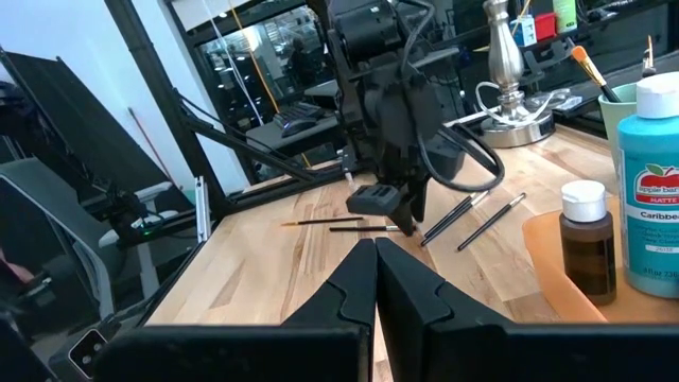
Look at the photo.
Operator: Estimate the camera's range to pixel (308, 271). Use centimetres. A rough figure will do. Number only.
Robot: 46
Operator: Which one is deeper in the image, pixel (576, 245) or pixel (395, 116)?
Robot: pixel (395, 116)
Operator: What is the distance between the camera and pixel (622, 19)? Use centimetres. A rough figure will do. Number only.
Robot: 228
Operator: How far into the scene is pixel (140, 97), counting from the camera? Use centimetres. A rough figure will do. Number only.
Robot: 317
Operator: Is pixel (106, 160) nearer the camera than pixel (603, 288), or is it the reverse?
Robot: pixel (603, 288)
